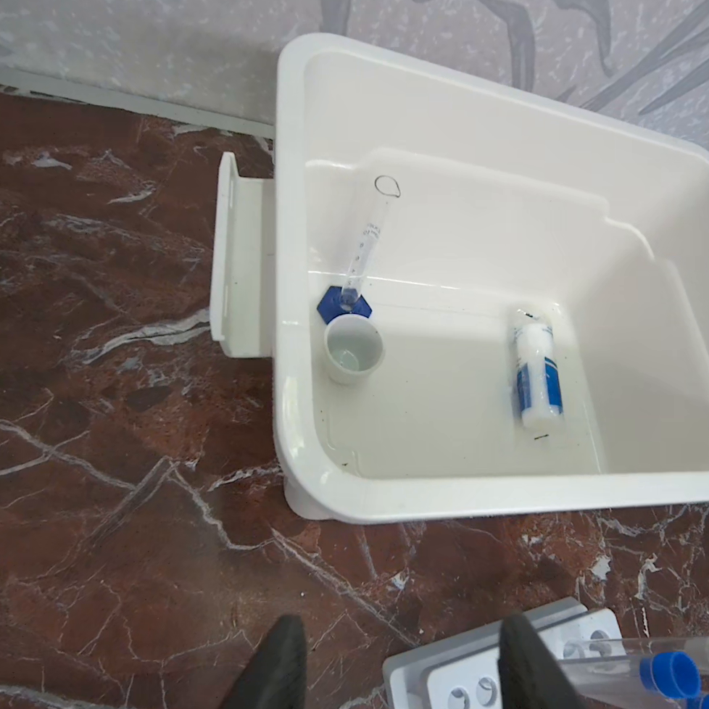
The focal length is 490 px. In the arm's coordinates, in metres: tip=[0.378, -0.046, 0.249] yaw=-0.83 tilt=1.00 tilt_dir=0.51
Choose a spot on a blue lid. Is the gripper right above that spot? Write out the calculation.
Blue lid: at (669, 672)
Going straight down, the gripper lands at: (264, 649)
Offset right in the picture ≈ 0.143 m
Offset up in the picture ≈ -0.009 m
Picture right, in the arm's axes = (cos(yaw), sin(yaw)) = (cos(-0.83), sin(-0.83)) = (0.675, -0.738)
Picture up, in the arm's axes = (-sin(yaw), cos(yaw)) = (0.738, 0.675)
Move = offset right · picture right + offset up · picture up = 0.143 · (0.675, -0.738) + (-0.009) · (0.738, 0.675) = (0.090, -0.112) m
New position = tip + move = (0.378, -0.046) + (0.090, -0.112) = (0.468, -0.158) m
Distance to move = √(0.090² + (-0.112)²) = 0.144 m
Lined up (within 0.02 m)? 0.144 ≥ 0.02, so no
